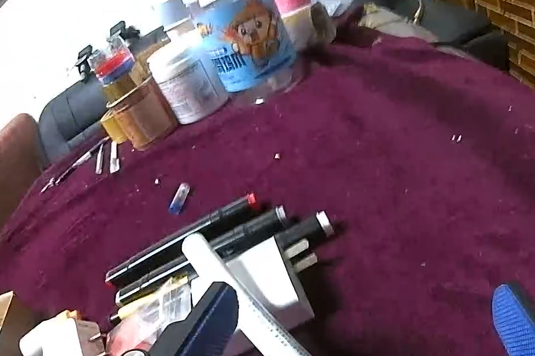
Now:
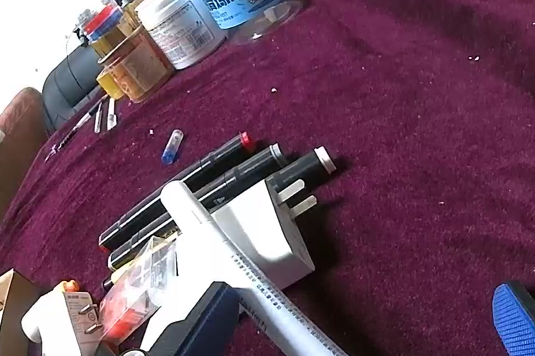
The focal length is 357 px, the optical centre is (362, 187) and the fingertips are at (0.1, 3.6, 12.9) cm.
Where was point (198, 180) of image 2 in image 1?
[207, 232]
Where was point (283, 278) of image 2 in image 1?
[288, 321]
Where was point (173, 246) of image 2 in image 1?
[188, 287]
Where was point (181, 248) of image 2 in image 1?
[194, 289]
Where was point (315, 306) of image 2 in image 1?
[314, 344]
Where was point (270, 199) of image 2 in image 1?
[280, 255]
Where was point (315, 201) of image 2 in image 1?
[316, 258]
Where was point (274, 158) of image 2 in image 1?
[279, 219]
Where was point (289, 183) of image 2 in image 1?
[294, 242]
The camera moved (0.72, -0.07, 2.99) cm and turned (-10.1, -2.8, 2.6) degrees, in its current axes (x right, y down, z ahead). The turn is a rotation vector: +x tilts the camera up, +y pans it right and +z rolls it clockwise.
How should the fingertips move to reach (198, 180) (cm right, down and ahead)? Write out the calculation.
Match in image 1: (207, 232)
Lens distortion: large, but it mostly cancels out here
Without the rotation = (207, 232) rotated by (10.1, 2.8, -2.6) degrees = (229, 175)
Shift in x = 229 - 198 = 31 px
Pixels from centre = 229 - 362 = -133 px
Depth = (focal length · move right - pixels from centre · move ahead) / shift = (357 · 0.72 - (-133) · 2.99) / 31 = (257.04 - (-397.67)) / 31 = 654.71 / 31 = 21.1 cm
Right of the camera ≈ -10.5 cm
Down from the camera ≈ -0.4 cm
From the fingertips = (right, down, depth) - fingertips = (-10.5, -0.4, 21.1) - (0.1, 3.6, 12.9) = (-10.6, -4.0, 8.2) cm
Between the fingers? no
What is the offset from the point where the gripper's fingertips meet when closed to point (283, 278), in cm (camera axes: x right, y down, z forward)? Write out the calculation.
Match in image 1: (288, 321)
Lens distortion: too large to triangulate
Depth ≈ 14.2 cm
Right of the camera ≈ -3.3 cm
Down from the camera ≈ 3.8 cm
From the fingertips = (right, down, depth) - fingertips = (-3.3, 3.8, 14.2) - (0.1, 3.6, 12.9) = (-3.4, 0.2, 1.3) cm
Between the fingers? maybe
